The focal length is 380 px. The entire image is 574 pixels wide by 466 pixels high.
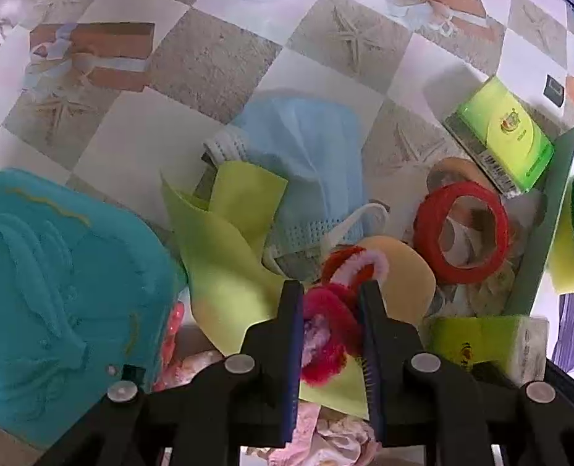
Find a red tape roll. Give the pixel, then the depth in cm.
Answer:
(461,231), 19.8 cm

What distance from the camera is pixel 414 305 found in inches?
6.60

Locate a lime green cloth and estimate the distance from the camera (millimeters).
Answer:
[229, 253], 141 millimeters

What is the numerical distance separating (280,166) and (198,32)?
4.17 inches

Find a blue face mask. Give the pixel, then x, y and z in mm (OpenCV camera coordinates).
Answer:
(309, 154), at (10, -37, 174)

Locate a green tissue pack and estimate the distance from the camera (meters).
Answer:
[504,133], 0.185 meters

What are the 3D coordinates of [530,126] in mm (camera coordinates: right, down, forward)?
(147, -62, 189)

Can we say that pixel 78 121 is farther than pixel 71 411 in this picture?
Yes

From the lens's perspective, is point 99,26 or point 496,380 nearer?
point 496,380

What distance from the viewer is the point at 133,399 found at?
72 millimetres

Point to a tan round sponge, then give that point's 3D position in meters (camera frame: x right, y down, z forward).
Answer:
(405, 274), at (0.054, 0.020, 0.169)

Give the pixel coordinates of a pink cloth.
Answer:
[322, 450]

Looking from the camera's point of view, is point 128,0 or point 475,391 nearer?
point 475,391

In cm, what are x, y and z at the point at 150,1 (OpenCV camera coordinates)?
(-9.2, -14.4, 19.9)

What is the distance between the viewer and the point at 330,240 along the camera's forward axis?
0.16m

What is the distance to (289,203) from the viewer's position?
174mm

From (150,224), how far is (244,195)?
5.5 cm

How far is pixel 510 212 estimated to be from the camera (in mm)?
204

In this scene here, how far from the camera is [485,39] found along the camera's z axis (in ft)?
0.74

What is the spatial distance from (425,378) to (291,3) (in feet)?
0.74

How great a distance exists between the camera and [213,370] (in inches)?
3.26

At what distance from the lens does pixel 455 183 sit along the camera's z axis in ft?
0.61

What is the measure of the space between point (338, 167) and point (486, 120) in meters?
0.09
